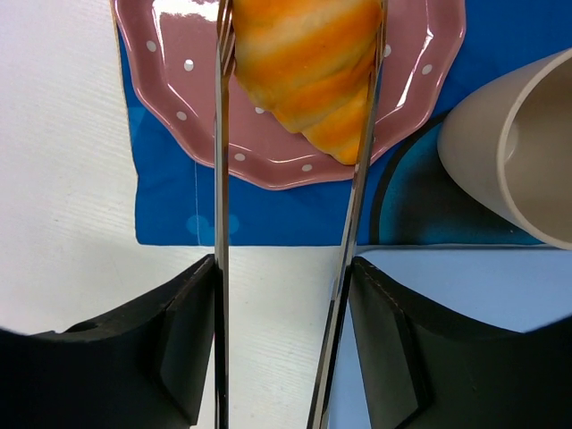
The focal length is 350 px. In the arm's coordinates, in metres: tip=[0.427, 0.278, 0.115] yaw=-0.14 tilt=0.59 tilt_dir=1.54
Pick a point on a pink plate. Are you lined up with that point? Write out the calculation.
Pink plate: pixel (170, 54)
Spot straight below the gripper: (295, 206)
Offset right in the image ≈ -0.077 m
Offset up in the image ≈ 0.098 m
Image right, in the arm's axes = (cos(yaw), sin(yaw)) = (cos(-0.14), sin(-0.14)) = (0.990, -0.140)
Image up, in the arm's axes = (-sin(yaw), cos(yaw)) = (0.140, 0.990)
Move = offset right × image right + offset up × image up = -0.077 × (0.990, -0.140) + 0.098 × (0.140, 0.990) = (-0.063, 0.108) m
Target = tip + move = (0.427, 0.278) + (-0.063, 0.108) = (0.364, 0.386) m
Distance to move = √((-0.063)² + 0.108²) = 0.125 m
Lined up (within 0.02 m)? 0.125 ≥ 0.02, so no
